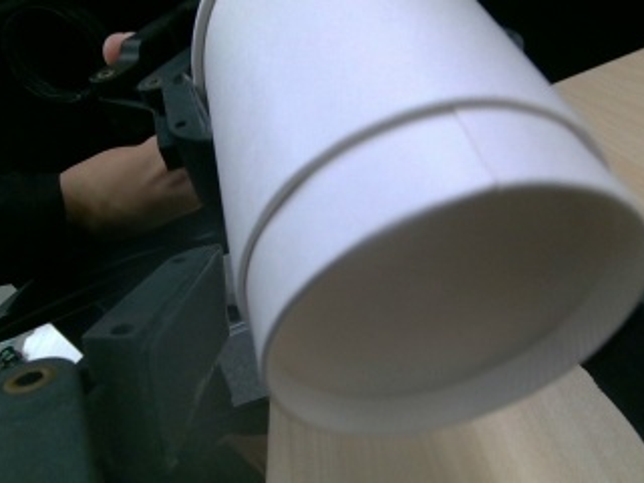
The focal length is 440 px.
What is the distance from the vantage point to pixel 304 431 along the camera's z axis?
0.238 metres

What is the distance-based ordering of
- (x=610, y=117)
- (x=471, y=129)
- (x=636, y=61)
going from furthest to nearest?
(x=636, y=61) > (x=610, y=117) > (x=471, y=129)

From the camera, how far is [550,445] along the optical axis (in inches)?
7.08

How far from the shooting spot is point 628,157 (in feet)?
1.021

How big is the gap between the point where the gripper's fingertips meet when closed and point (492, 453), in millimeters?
129

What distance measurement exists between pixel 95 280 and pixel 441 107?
44.2 cm

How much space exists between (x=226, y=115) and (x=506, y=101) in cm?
6.0

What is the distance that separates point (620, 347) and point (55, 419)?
90mm

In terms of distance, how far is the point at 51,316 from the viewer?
445mm

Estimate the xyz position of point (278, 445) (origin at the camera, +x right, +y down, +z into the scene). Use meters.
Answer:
(-0.023, 0.111, 0.238)

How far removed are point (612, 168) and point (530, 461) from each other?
236 mm

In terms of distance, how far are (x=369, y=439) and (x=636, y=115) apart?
346mm

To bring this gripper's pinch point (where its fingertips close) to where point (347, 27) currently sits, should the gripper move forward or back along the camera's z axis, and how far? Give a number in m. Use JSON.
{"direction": "back", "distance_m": 0.029}

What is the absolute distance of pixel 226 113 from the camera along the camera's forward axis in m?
0.099

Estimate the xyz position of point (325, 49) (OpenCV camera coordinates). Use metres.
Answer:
(0.001, -0.036, 0.081)

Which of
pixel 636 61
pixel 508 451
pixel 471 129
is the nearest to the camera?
pixel 471 129

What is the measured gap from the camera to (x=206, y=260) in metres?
0.091

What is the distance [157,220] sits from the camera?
43.3 cm

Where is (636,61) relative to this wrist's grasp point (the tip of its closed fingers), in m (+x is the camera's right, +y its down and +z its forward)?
(0.308, -0.195, 0.314)

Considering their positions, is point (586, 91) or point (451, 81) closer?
point (451, 81)

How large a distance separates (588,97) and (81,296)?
20.93 inches

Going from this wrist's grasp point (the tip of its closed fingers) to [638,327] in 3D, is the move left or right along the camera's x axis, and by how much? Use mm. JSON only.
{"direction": "right", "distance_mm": 38}

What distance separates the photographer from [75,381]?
63 mm

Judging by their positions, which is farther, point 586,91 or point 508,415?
point 586,91

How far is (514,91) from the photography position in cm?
7.0

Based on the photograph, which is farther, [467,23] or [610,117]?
[610,117]

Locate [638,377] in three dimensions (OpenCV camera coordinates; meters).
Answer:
(0.056, 0.024, 0.072)
